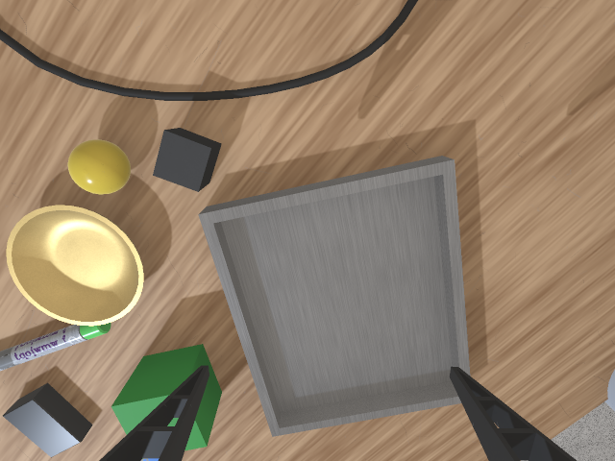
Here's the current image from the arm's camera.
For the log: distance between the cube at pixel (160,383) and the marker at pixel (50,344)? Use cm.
8
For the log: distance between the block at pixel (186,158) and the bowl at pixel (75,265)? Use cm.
11
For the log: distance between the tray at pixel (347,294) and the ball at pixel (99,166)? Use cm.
16
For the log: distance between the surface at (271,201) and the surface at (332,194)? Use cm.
3
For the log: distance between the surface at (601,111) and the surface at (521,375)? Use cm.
19
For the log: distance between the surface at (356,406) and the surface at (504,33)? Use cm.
25
